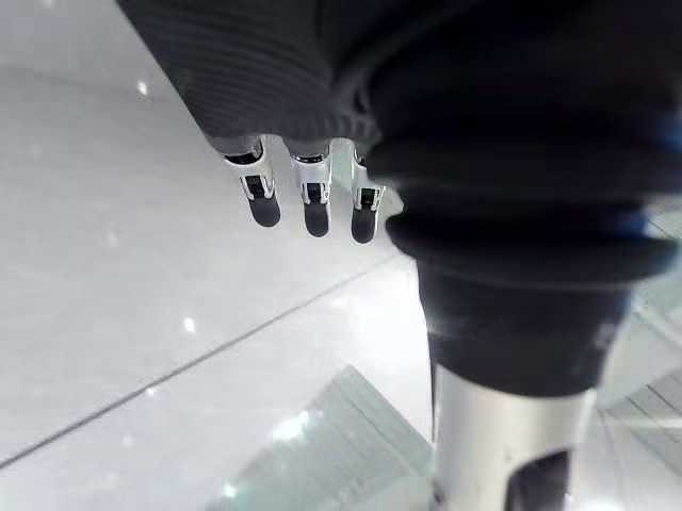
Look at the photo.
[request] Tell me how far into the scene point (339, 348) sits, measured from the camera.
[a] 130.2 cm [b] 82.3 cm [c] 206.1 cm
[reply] [b] 82.3 cm
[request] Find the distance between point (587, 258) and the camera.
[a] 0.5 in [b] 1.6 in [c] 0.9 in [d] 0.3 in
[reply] [b] 1.6 in
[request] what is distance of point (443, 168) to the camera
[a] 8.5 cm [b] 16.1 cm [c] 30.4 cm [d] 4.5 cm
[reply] [d] 4.5 cm
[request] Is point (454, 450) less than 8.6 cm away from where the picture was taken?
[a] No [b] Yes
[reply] [b] Yes
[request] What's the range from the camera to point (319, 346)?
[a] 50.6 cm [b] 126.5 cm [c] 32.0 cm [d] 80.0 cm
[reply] [d] 80.0 cm
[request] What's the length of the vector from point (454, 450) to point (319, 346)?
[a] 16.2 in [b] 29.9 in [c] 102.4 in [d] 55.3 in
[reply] [b] 29.9 in
